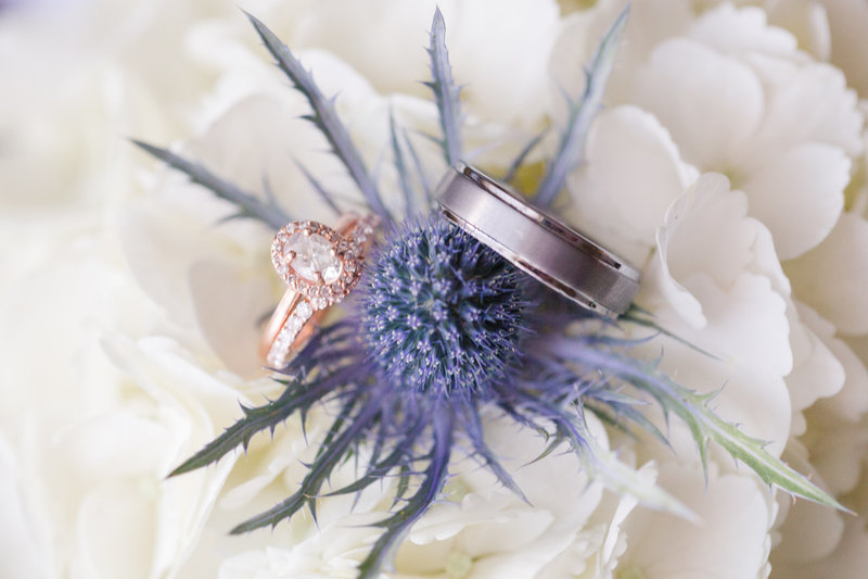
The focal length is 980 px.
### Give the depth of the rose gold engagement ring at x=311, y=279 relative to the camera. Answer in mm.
Close to 106 mm.

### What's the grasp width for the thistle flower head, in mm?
Roughly 19 mm.

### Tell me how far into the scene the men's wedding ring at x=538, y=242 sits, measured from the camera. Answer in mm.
Close to 94 mm.

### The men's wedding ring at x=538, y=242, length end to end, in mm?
Approximately 22 mm.

